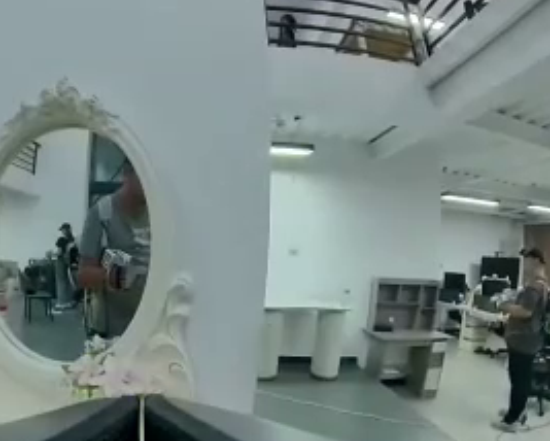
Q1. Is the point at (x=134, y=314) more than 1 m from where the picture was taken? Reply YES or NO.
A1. NO

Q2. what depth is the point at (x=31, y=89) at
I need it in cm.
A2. 57.2 cm

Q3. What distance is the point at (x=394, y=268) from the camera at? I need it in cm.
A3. 378.0 cm

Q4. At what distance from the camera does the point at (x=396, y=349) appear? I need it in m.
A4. 3.576 m

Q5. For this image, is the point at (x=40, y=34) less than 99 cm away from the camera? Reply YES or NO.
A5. YES

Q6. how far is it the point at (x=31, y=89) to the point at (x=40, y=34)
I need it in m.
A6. 0.172 m

